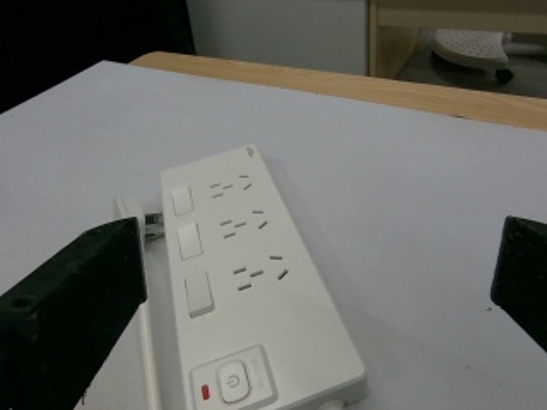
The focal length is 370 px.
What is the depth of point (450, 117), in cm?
35.3
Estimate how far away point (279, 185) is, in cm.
31.5
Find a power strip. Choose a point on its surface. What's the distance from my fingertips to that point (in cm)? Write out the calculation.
Where the fingertips would meet: pixel (312, 226), depth ≈ 11.2 cm
Power strip: pixel (269, 356), depth ≈ 18.2 cm
Forward = object depth − fingertip depth = 18.2 − 11.2 = 7.0 cm
Right of the fingertips ≈ -1.6 cm
Down from the fingertips ≈ 6.8 cm
Straight-line distance = √(forward² + right² + down²) = √(7.0² + (-1.6)² + 6.8²) = 9.9 cm
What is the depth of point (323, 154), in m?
0.339
